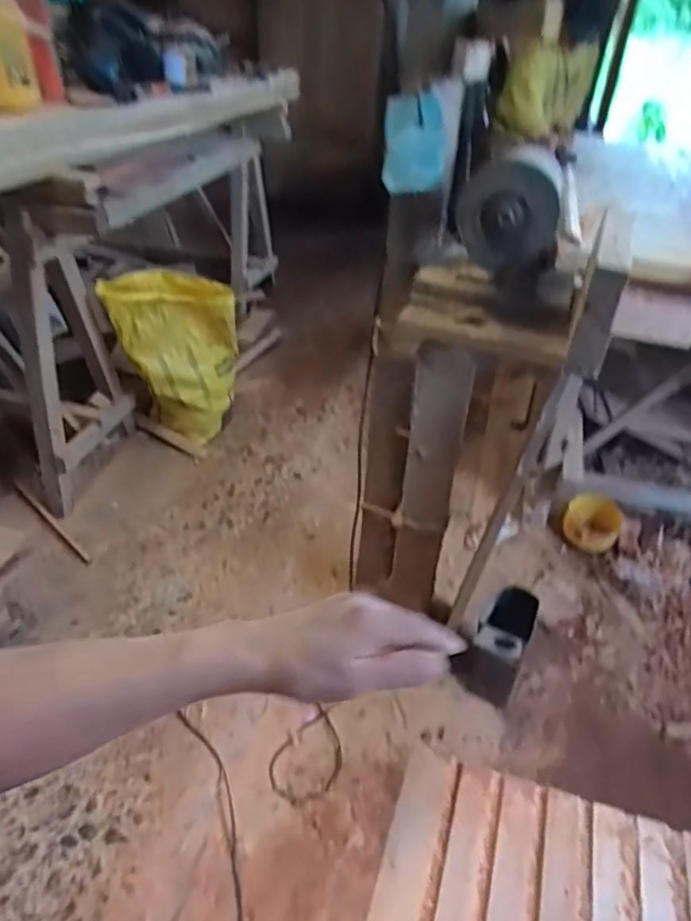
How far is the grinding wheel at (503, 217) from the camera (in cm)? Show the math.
Opposite edges: (505, 149), (505, 266)
Actual span: about 16.9 cm
Apparent span = 266 - 149 = 117 px
Focal length: about 620 px
Distance = focal length * actual span / apparent span = 620 * 16.9 / 117 = 89.6 cm
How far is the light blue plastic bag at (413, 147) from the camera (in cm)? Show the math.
Opposite edges: (414, 94), (413, 194)
Actual span: about 16.4 cm
Apparent span = sqrt((414 - 413)^2 + (194 - 94)^2) = 100 px
Distance = focal length * actual span / apparent span = 620 * 16.4 / 100 = 101.7 cm
